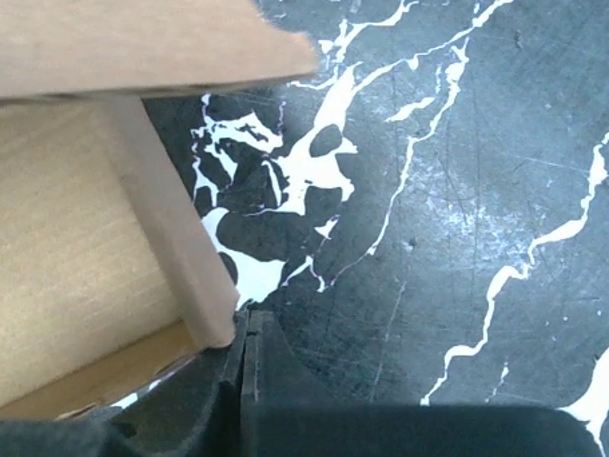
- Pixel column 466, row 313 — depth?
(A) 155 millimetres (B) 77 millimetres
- A
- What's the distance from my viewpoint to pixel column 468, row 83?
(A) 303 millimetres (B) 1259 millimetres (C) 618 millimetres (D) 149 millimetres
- D
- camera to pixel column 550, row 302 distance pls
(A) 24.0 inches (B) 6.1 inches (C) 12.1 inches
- B
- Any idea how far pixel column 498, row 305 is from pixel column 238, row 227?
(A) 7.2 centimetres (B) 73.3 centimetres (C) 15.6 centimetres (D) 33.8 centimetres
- A
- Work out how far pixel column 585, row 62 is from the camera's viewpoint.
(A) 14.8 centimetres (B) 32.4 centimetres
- A
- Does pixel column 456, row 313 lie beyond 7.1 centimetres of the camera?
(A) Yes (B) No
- A
